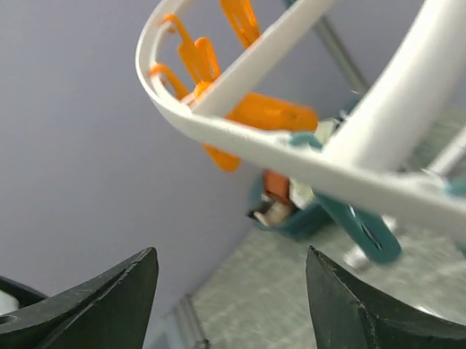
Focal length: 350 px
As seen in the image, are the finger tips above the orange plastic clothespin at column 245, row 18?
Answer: no
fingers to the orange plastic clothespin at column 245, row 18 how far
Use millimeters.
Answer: about 237 mm
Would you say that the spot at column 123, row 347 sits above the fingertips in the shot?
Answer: no
